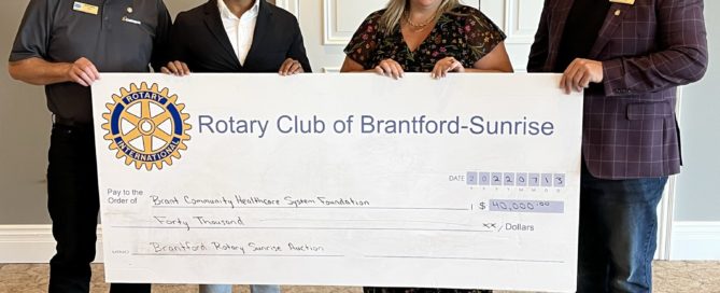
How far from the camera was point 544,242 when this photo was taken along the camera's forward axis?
72.0 inches

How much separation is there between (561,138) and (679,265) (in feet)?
5.58

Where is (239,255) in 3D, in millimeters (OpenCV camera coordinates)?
(-359, 325, 1919)

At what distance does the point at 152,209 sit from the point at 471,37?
105cm

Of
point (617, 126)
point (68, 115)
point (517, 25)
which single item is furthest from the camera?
point (517, 25)

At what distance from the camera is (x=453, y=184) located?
181 cm

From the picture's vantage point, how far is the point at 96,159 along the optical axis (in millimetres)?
1994

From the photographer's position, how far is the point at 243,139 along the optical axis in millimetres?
1838

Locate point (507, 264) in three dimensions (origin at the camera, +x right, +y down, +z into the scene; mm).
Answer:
(424, 339, 1853)

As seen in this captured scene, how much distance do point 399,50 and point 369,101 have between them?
0.60 feet

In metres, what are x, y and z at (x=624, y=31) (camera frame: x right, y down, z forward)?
(0.68, -0.29, 1.66)

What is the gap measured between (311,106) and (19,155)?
1.90 meters

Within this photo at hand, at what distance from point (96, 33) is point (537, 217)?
144 centimetres

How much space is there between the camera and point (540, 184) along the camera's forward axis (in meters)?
1.79

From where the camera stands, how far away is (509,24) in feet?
9.41

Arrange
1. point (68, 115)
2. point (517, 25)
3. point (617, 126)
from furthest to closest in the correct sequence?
point (517, 25)
point (68, 115)
point (617, 126)

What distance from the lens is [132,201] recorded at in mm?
1890

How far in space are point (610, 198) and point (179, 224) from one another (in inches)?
48.4

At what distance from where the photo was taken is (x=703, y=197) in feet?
9.98

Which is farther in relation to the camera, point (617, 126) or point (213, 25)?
point (213, 25)

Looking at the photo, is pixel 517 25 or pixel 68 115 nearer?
pixel 68 115

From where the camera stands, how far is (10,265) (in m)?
3.11
